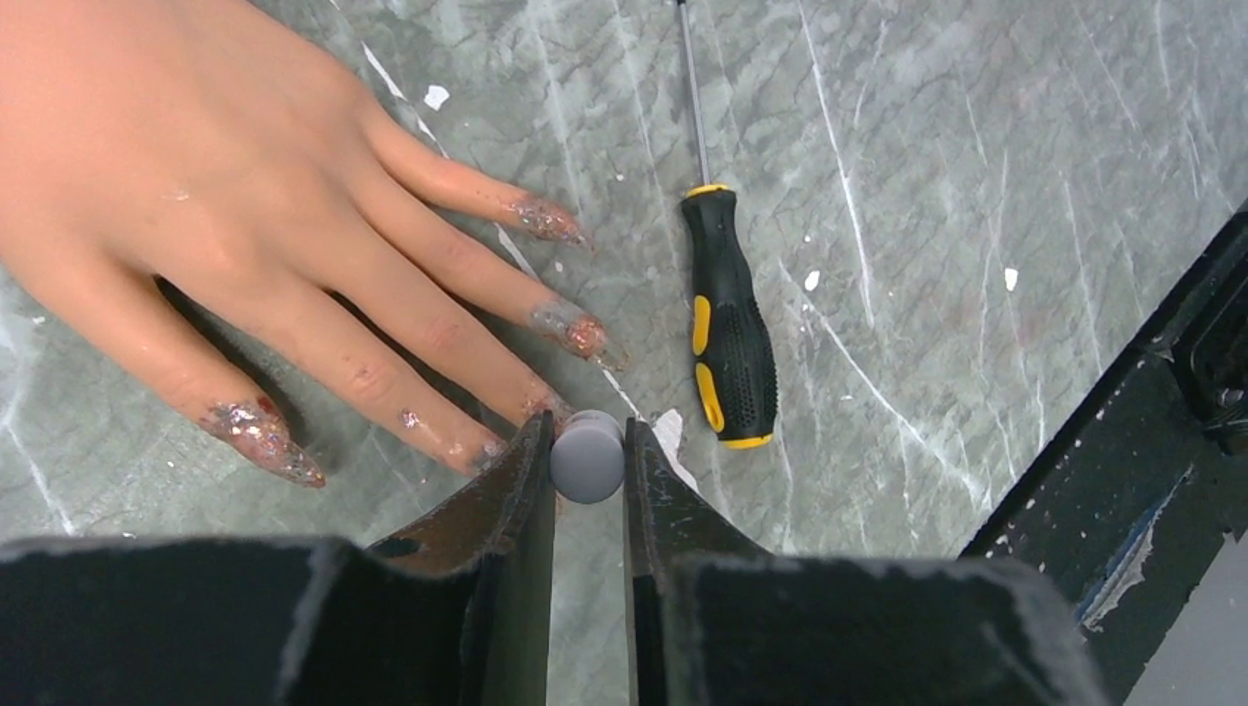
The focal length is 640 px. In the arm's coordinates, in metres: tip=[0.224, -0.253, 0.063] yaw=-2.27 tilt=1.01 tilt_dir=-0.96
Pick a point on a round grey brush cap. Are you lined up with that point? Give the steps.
Round grey brush cap: pixel (586, 455)
Spot straight below the gripper: (596, 431)
Offset right in the image ≈ -0.010 m
Offset up in the image ≈ -0.004 m
Image right, in the arm's axes = (cos(yaw), sin(yaw)) = (cos(-2.27), sin(-2.27)) = (-0.644, -0.765)
Image up, in the arm's axes = (-sin(yaw), cos(yaw)) = (0.765, -0.644)
Move = offset right × image right + offset up × image up = -0.010 × (-0.644, -0.765) + (-0.004) × (0.765, -0.644) = (0.003, 0.010) m
Target = tip + move = (0.224, -0.253) + (0.003, 0.010) = (0.227, -0.243) m
Distance to move = √(0.003² + 0.010²) = 0.010 m
Lined up (within 0.02 m)? 0.010 < 0.02, so yes
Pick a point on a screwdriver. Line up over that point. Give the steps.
Screwdriver: pixel (735, 359)
Spot straight below the gripper: (596, 431)
Offset right in the image ≈ 0.055 m
Offset up in the image ≈ 0.020 m
Image right, in the arm's axes = (cos(yaw), sin(yaw)) = (cos(-2.27), sin(-2.27)) = (-0.644, -0.765)
Image up, in the arm's axes = (-sin(yaw), cos(yaw)) = (0.765, -0.644)
Move = offset right × image right + offset up × image up = 0.055 × (-0.644, -0.765) + 0.020 × (0.765, -0.644) = (-0.020, -0.055) m
Target = tip + move = (0.224, -0.253) + (-0.020, -0.055) = (0.204, -0.308) m
Distance to move = √((-0.020)² + (-0.055)²) = 0.059 m
Lined up before the move (within 0.02 m)? 0.059 ≥ 0.02, so no
